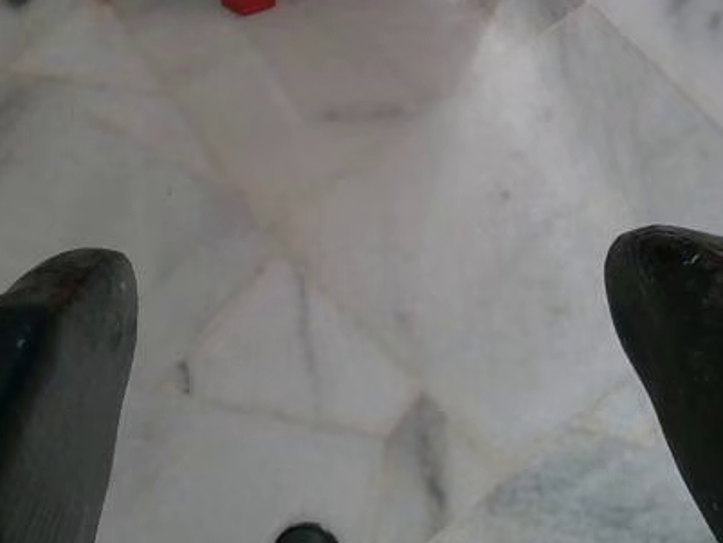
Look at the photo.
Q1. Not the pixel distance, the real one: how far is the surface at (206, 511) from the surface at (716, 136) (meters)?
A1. 0.611 metres.

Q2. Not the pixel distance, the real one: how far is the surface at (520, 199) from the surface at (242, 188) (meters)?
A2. 0.283 metres.

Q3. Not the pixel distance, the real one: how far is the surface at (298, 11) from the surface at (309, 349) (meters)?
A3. 0.388 metres.

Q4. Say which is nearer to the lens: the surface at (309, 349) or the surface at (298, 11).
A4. The surface at (309, 349).

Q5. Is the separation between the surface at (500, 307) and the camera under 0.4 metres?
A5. No.

